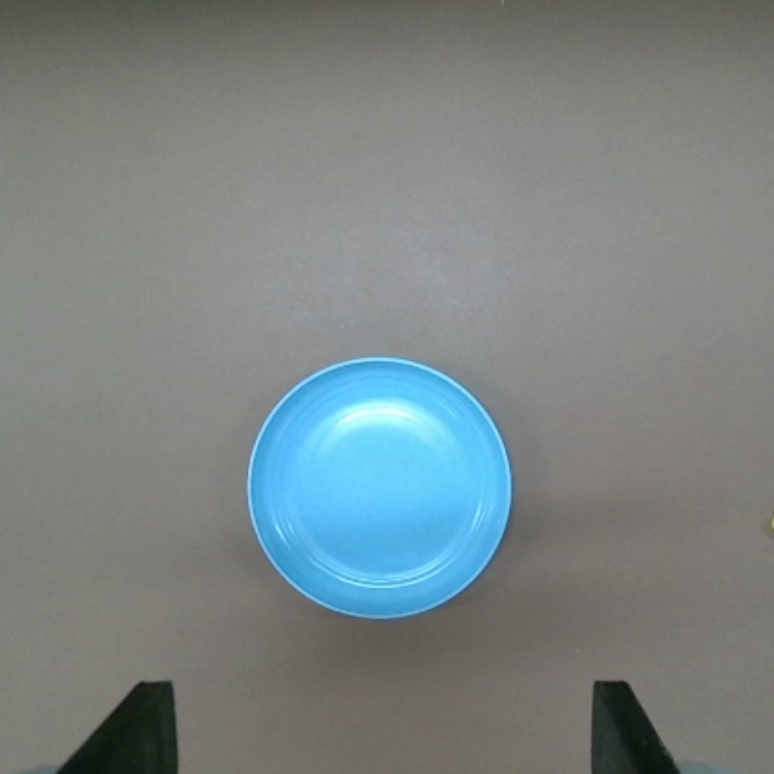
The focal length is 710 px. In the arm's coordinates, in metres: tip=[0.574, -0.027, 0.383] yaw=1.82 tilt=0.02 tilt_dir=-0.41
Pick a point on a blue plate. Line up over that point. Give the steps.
Blue plate: pixel (378, 481)
Going straight down, the gripper lands at: (423, 460)
Gap right in the image ~ -0.035 m
Gap up in the image ~ -0.016 m
Image right, in the arm's axes = (cos(yaw), sin(yaw)) = (cos(1.82), sin(1.82)) = (-0.247, 0.969)
Image up, in the arm's axes = (-sin(yaw), cos(yaw)) = (-0.969, -0.247)
Move = gap right * image right + gap up * image up = -0.035 * (-0.247, 0.969) + (-0.016) * (-0.969, -0.247) = (0.024, -0.030) m
Target = tip + move = (0.574, -0.027) + (0.024, -0.030) = (0.598, -0.057) m
Length of the move = sqrt(0.024**2 + (-0.030)**2) = 0.038 m
Lined up before the move (within 0.02 m)? 0.038 >= 0.02, so no
